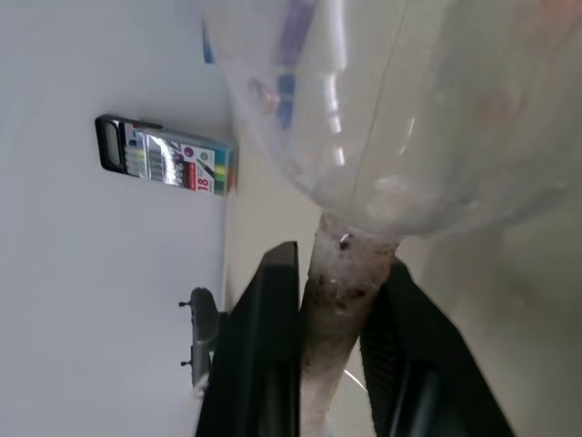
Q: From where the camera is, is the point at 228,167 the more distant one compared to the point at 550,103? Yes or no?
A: yes
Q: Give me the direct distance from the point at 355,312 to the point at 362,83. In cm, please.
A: 4.3cm
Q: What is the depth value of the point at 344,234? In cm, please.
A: 6.4cm
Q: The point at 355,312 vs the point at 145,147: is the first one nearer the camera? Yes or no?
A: yes
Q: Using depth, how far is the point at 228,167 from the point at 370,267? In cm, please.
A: 41.4cm
